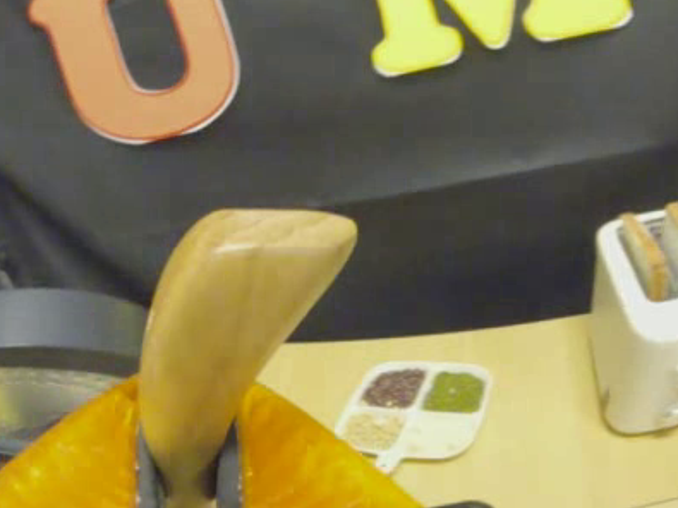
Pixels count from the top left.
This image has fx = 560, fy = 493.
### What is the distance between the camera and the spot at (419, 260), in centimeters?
Roughly 80.3cm from the viewpoint.

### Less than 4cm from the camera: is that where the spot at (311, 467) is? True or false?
False.

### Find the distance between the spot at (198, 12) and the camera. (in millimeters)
Roughly 667mm.

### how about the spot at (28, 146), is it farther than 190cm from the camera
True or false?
False.

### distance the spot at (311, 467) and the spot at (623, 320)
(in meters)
Around 0.488m.

